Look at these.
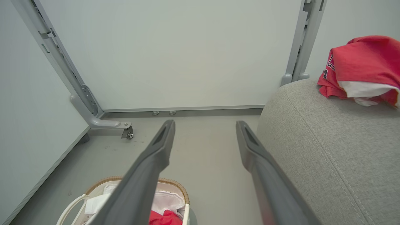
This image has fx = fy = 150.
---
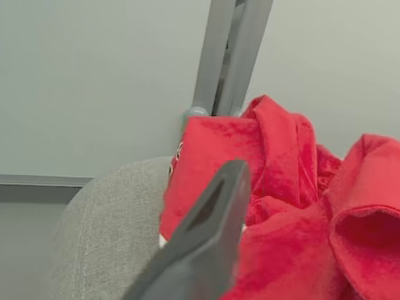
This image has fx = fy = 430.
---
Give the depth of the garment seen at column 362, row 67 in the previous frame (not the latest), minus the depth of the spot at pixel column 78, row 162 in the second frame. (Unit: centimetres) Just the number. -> -51.2
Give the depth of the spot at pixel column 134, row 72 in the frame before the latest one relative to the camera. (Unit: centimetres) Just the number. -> 69.5
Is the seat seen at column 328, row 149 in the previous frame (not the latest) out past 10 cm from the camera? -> yes
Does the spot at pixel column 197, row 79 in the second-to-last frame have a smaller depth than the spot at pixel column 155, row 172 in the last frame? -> no
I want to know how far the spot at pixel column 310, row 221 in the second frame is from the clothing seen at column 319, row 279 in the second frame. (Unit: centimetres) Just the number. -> 3.6
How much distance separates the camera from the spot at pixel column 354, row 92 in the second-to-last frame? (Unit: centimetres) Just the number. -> 23.3
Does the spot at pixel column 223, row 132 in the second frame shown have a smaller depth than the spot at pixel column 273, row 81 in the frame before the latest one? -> yes
